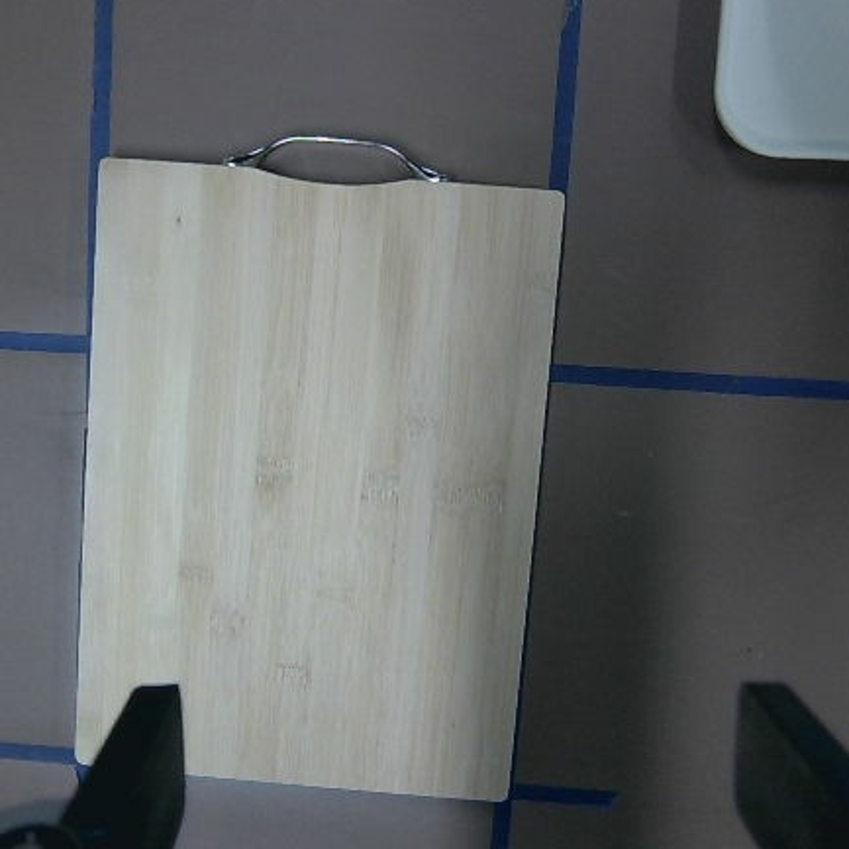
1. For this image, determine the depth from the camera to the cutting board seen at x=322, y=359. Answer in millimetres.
482 millimetres
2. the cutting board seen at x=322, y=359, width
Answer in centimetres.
24.2 centimetres
